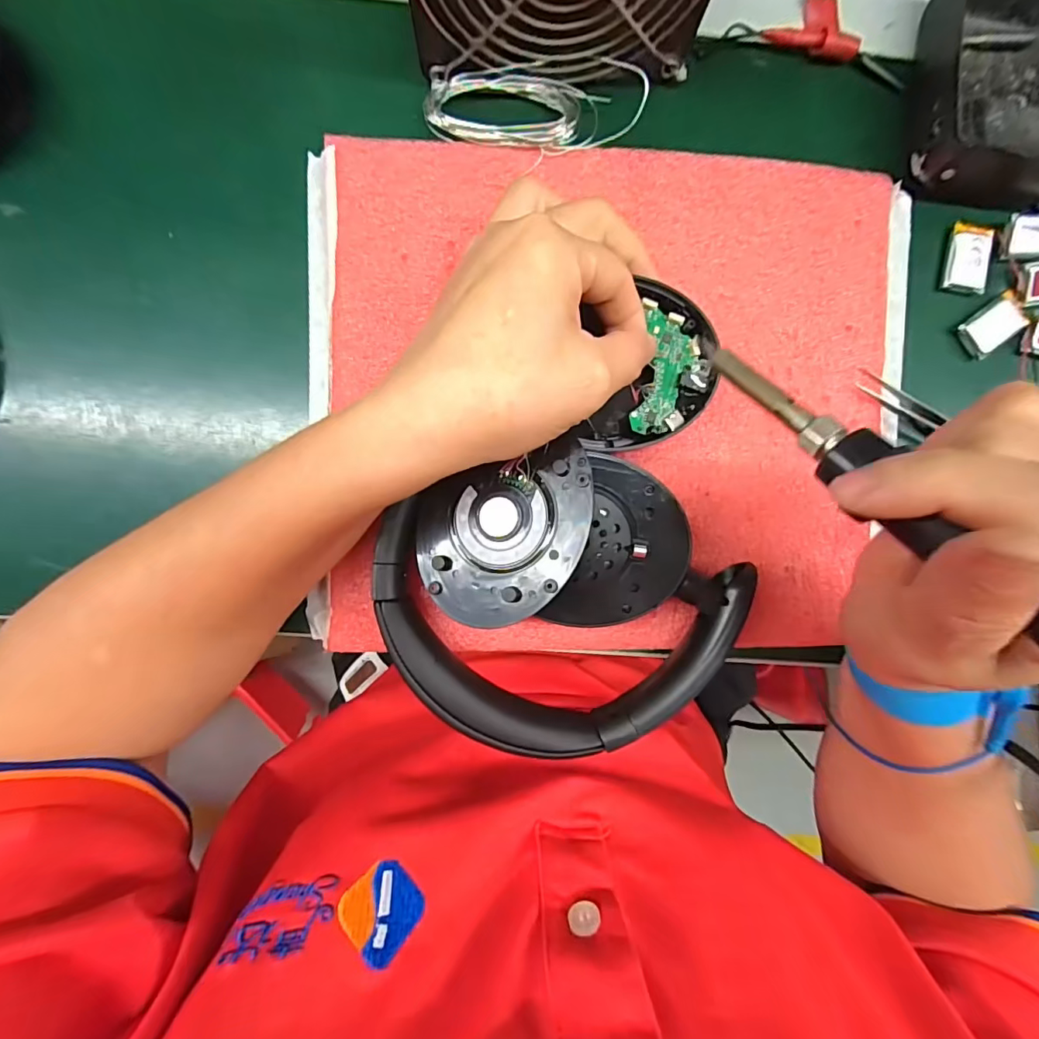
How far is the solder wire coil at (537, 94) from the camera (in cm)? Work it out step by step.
Edges: (422, 115), (648, 101)
True size ≈ 10.2 cm
Size in the image = √((648 − 422)² + (115 − 101)²) = 226 px
Focal length ≈ 510 px
Depth = focal length × true size / size in the image = 510 × 10.2 / 226 = 23.0 cm
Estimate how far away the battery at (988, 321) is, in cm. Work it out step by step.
Edges: (963, 348), (1022, 306)
True size ≈ 3.5 cm
Size in the image = √((1022 − 963)² + (348 − 306)²) = 72 px
Depth = focal length × true size / size in the image = 510 × 3.5 / 72 = 24.8 cm
